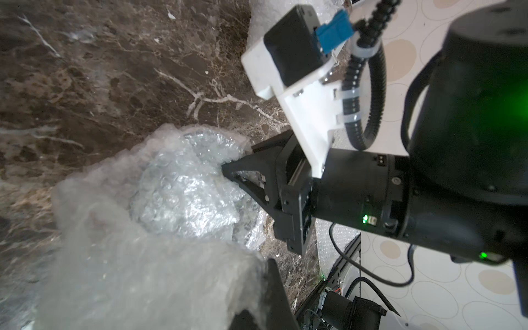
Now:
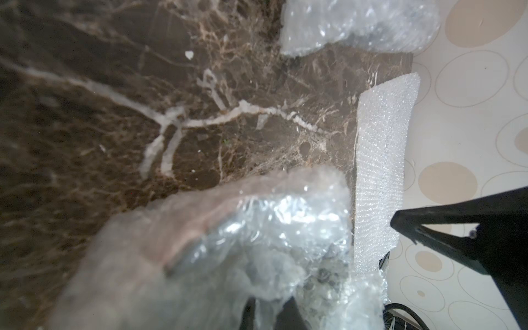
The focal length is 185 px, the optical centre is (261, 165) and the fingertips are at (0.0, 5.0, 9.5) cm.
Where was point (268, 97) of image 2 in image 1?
[241, 95]
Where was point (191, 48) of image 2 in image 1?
[207, 70]
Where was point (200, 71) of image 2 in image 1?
[210, 79]
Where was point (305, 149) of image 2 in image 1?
[265, 128]
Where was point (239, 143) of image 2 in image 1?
[226, 113]
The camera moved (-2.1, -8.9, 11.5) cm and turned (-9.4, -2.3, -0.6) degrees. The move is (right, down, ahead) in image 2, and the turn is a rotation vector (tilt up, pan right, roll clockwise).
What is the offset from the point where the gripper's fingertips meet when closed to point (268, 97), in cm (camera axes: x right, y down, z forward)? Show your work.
In image 1: (241, 95)
Lens distortion: small, but non-square pixels can throw off triangulation
Depth by eye ≈ 12.7 cm
Right of the camera ≈ 0.5 cm
Down from the camera ≈ -4.3 cm
From the fingertips = (right, down, depth) - fingertips = (0.5, -4.3, 12.7) - (0.0, 5.0, 9.5) = (0.5, -9.3, 3.2) cm
Would the fingertips close on that exact spot? no
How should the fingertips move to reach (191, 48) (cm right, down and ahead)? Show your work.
In image 1: (207, 70)
Lens distortion: small
With the camera's turn undone = (207, 70) rotated by (9.4, 2.3, 0.6) degrees = (211, 29)
Disparity in x = 211 - 191 = 20 px
Pixels from centre = 211 - 261 = -50 px
Depth = (focal length * move right - pixels from centre * move ahead) / disparity = (185 * (-2.1) - (-50) * 11.5) / 20 = (-388.5 - (-575)) / 20 = 186.5 / 20 = 9.3 cm
Right of the camera ≈ -3.5 cm
Down from the camera ≈ -5.5 cm
From the fingertips = (right, down, depth) - fingertips = (-3.5, -5.5, 9.3) - (0.0, 5.0, 9.5) = (-3.5, -10.5, -0.2) cm
Would the fingertips close on that exact spot? no
